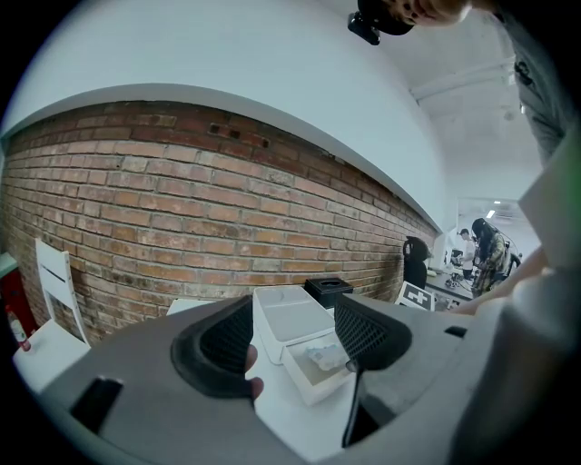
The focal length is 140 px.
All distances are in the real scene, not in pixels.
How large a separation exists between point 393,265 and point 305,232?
3.160 feet

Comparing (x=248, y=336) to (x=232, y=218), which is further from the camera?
(x=232, y=218)

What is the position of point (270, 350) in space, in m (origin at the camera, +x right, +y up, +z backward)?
(-0.055, -0.290, -0.266)

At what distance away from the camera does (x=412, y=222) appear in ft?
3.671

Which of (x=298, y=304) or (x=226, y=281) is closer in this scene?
(x=298, y=304)

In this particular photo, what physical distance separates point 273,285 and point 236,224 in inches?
11.37

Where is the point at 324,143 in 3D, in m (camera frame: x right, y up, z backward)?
(0.122, 0.339, -0.470)

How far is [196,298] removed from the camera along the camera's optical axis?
412 mm

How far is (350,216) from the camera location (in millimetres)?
689

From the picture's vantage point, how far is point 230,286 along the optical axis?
0.466 metres

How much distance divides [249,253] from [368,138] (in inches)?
27.74

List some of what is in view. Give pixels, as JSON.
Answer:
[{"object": "box", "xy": [312, 376]}]

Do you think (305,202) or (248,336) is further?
(305,202)

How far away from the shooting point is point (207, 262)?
16.69 inches

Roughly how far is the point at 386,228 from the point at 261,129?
0.968 metres

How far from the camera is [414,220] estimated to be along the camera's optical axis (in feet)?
3.737

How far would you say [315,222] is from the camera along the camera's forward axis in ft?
1.951

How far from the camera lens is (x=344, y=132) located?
437mm
